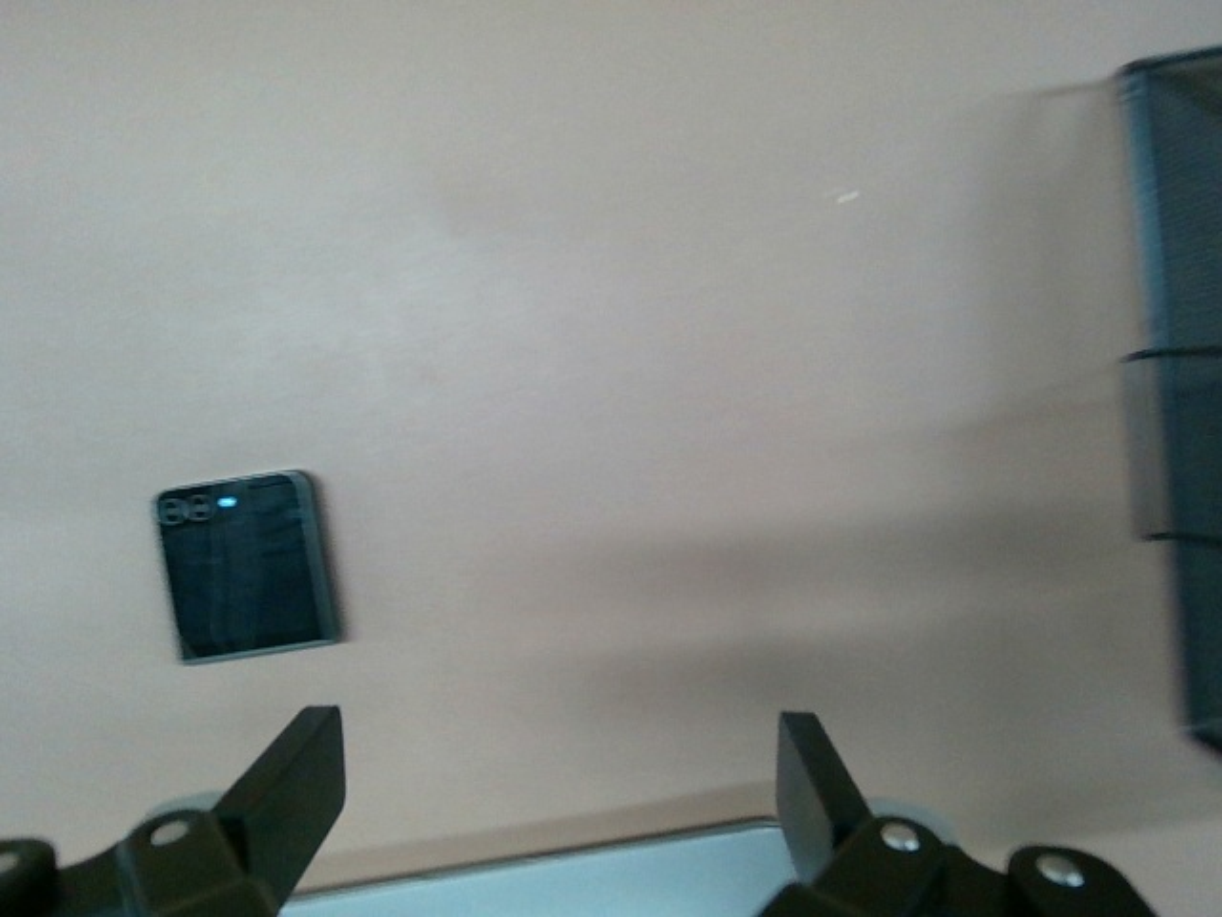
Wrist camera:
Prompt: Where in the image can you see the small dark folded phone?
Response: (249,566)

